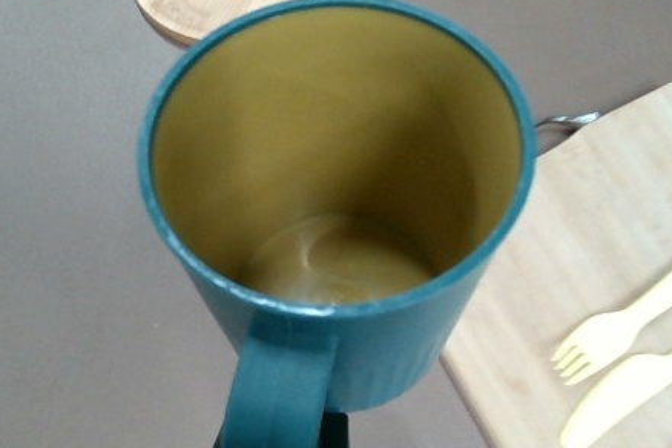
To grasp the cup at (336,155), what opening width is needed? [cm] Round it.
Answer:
7 cm
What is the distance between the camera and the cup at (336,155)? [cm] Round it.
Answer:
18 cm
